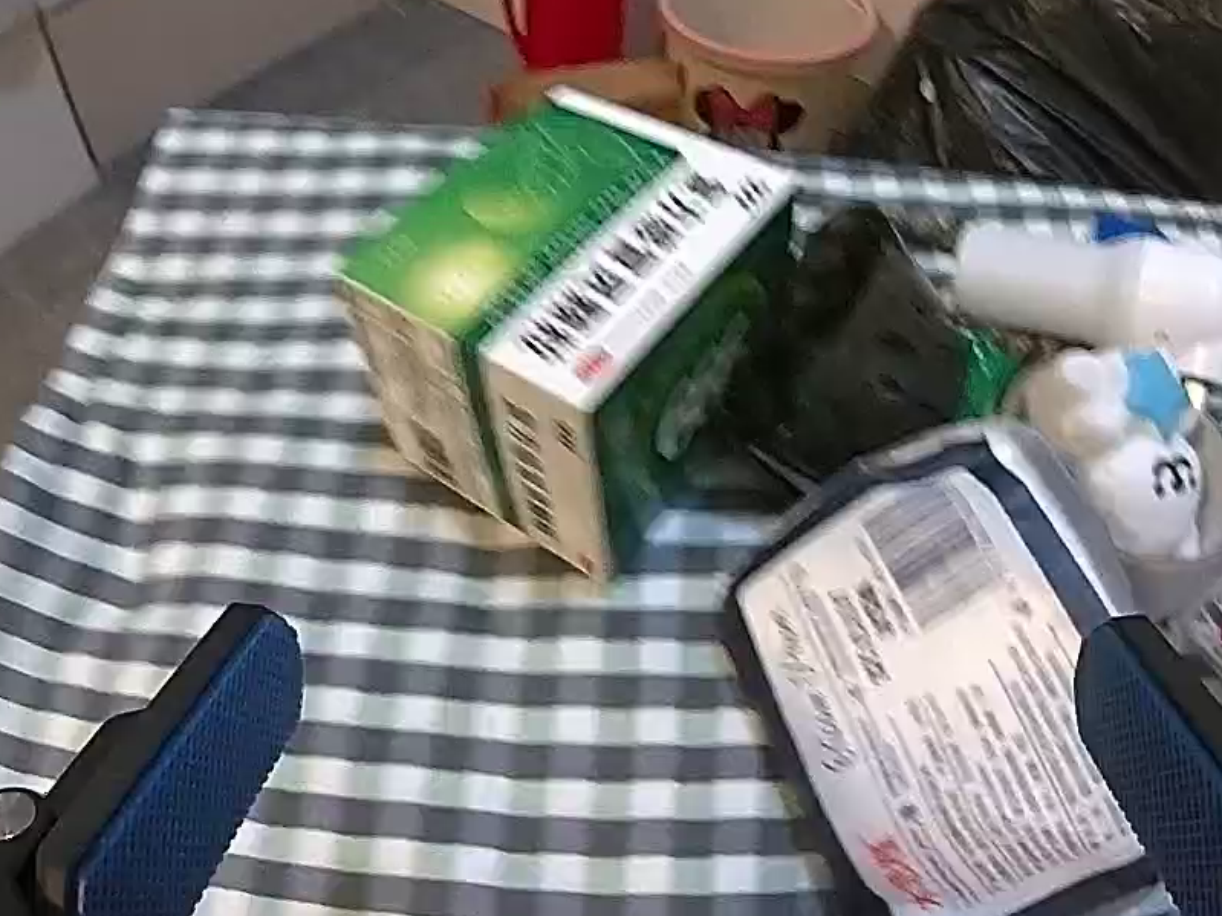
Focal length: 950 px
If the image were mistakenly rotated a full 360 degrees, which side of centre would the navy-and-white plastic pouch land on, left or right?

right

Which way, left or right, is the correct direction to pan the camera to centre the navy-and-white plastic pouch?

right

